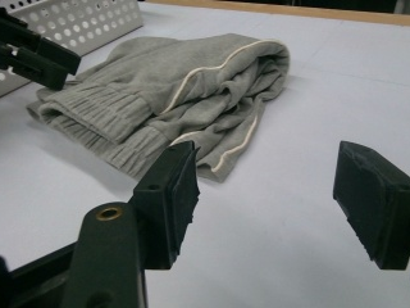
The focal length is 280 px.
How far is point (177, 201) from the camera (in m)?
0.079
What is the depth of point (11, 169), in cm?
25.3
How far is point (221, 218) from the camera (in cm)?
19.1
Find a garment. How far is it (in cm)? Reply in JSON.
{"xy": [185, 83], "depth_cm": 23.9}
